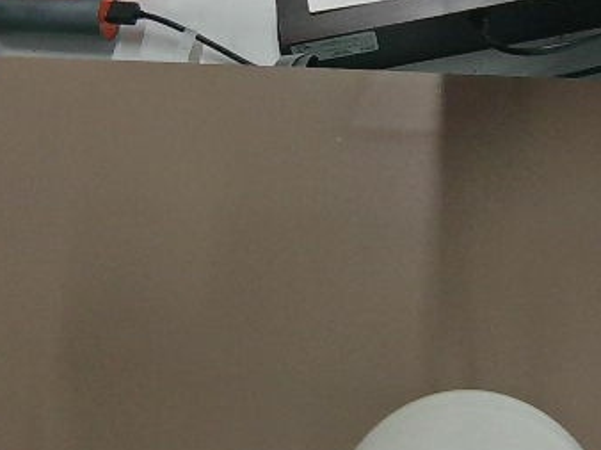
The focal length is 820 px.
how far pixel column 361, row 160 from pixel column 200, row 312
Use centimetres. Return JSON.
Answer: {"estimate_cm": 10.8}
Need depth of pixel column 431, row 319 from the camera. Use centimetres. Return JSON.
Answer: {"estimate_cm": 39.1}
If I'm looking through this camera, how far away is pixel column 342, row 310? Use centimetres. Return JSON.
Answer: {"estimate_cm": 40.0}
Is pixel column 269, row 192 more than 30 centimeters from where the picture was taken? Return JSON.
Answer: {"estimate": true}
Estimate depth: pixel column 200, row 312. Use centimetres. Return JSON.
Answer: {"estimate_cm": 41.4}
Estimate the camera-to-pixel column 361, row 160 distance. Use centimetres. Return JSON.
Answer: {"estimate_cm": 41.0}
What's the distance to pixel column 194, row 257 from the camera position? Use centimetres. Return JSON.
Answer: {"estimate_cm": 41.9}
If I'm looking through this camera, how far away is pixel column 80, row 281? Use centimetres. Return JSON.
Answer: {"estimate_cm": 42.8}
